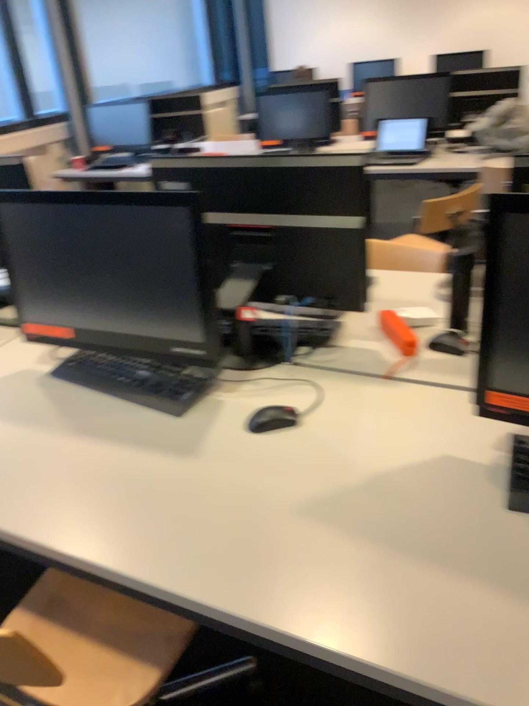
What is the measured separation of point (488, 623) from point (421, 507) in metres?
0.23

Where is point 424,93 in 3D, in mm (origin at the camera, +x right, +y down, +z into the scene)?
(1046, -1632, 3832)

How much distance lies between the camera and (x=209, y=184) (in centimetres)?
147

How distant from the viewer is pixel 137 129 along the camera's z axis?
496cm

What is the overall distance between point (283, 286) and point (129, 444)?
561mm

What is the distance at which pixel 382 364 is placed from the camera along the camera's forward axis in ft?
4.69

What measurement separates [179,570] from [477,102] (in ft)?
13.0

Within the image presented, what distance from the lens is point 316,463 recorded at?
43.7 inches

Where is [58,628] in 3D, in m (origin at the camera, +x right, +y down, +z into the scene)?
(-0.42, 0.58, 1.21)

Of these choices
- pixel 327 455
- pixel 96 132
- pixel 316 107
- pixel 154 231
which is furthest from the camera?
pixel 96 132

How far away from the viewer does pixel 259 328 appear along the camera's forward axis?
147cm

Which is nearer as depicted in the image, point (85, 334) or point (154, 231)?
point (154, 231)

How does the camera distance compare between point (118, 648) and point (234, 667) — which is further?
point (234, 667)

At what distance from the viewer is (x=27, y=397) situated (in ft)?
4.75

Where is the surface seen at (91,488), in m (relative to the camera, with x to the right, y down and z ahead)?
(-0.32, 0.27, 1.11)

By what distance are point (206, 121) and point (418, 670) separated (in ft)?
15.9

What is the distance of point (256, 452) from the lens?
1.16 metres

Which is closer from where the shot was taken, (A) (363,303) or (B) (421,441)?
(B) (421,441)

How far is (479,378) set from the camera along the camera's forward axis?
1295mm

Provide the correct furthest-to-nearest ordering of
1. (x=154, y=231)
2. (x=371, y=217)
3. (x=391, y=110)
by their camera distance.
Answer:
1. (x=391, y=110)
2. (x=371, y=217)
3. (x=154, y=231)

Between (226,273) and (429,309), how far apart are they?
59cm

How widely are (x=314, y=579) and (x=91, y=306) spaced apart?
2.79 feet

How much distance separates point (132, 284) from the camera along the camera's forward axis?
136 centimetres
